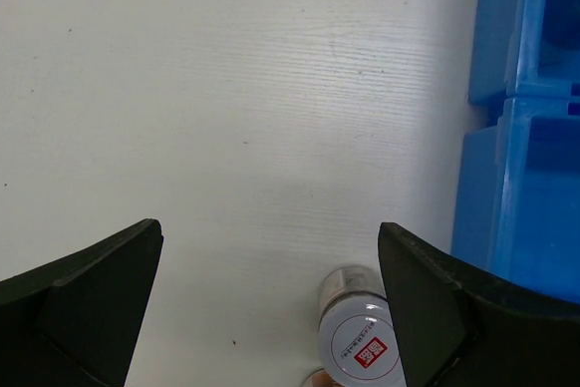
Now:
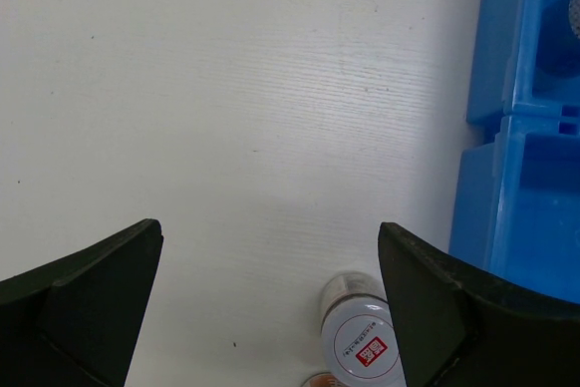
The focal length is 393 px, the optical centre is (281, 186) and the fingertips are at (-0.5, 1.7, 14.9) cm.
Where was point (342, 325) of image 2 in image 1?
[340, 326]
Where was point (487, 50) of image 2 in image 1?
[489, 24]
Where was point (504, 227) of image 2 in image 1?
[510, 214]
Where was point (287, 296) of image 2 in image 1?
[286, 291]
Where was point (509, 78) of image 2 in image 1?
[512, 56]
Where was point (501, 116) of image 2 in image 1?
[504, 98]
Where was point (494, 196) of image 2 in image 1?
[498, 183]
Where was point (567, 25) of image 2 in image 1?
out of view
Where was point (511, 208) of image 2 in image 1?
[517, 194]
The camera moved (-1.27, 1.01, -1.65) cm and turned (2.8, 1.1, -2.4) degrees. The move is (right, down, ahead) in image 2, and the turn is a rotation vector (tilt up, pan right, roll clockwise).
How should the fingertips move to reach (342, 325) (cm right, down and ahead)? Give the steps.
Same point in image 1: (340, 326)
Lens distortion: small
Corrected for the turn = (340, 326) rotated by (-2.8, -1.1, 2.4) degrees = (327, 350)
Parallax in y = 350 - 325 = 25 px
Pixels from centre = 350 - 186 = 164 px
Depth = (focal length * move down - pixels from centre * move ahead) / parallax = (393 * 1.01 - 164 * (-1.65)) / 25 = (396.93 - (-270.6)) / 25 = 667.53 / 25 = 26.7 cm
Right of the camera = (x - centre x) * depth / focal length = (342 - 281) * 26.7 / 393 = 4.1 cm
Down from the camera = (y - centre y) * depth / focal length = (325 - 186) * 26.7 / 393 = 9.4 cm
Offset = (right, down, depth) - fingertips = (4.1, 9.4, 26.7) - (-0.5, 1.7, 14.9) = (4.6, 7.7, 11.8) cm
Between the fingers? no
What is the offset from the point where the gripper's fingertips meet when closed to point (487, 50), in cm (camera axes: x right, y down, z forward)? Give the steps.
Same point in image 1: (489, 24)
Lens distortion: small
Corrected for the turn = (489, 24) rotated by (-2.8, -1.1, 2.4) degrees = (482, 56)
Parallax in y = 56 - 50 = 6 px, too small to triangulate
Depth by eye ≈ 30.6 cm
Right of the camera ≈ 16.3 cm
Down from the camera ≈ -10.7 cm
Offset = (right, down, depth) - fingertips = (16.3, -10.7, 30.6) - (-0.5, 1.7, 14.9) = (16.8, -12.4, 15.7) cm
Between the fingers? no
